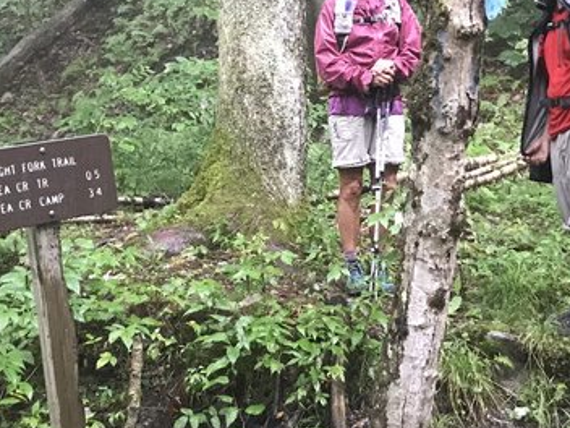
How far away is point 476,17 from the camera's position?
3415 millimetres

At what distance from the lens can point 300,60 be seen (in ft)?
22.0

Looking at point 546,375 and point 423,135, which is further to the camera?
point 546,375

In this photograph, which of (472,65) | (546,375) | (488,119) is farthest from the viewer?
(488,119)

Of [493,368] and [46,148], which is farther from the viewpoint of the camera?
[493,368]

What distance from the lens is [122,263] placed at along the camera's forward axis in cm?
572

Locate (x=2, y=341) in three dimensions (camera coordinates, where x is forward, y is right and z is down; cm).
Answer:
(499, -169, 76)

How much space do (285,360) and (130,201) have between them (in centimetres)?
325

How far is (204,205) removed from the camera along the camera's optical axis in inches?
256

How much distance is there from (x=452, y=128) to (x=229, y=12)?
3.56 meters

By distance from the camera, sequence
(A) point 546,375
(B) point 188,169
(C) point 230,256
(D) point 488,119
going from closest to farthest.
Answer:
(A) point 546,375
(C) point 230,256
(B) point 188,169
(D) point 488,119

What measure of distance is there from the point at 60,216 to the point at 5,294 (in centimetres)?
170

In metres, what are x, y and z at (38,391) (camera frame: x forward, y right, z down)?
(5.21, -1.54, 1.10)

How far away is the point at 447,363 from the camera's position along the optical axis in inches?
192

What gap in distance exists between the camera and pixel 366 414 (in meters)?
4.83

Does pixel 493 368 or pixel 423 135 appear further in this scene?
pixel 493 368

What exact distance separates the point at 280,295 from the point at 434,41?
2.47 metres

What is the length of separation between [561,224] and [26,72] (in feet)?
33.3

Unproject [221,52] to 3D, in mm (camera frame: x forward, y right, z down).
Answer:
(6809, -516, -1284)

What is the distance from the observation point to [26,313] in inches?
200

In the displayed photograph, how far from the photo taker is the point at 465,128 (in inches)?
139

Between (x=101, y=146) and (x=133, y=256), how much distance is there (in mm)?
1757

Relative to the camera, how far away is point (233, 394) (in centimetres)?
506
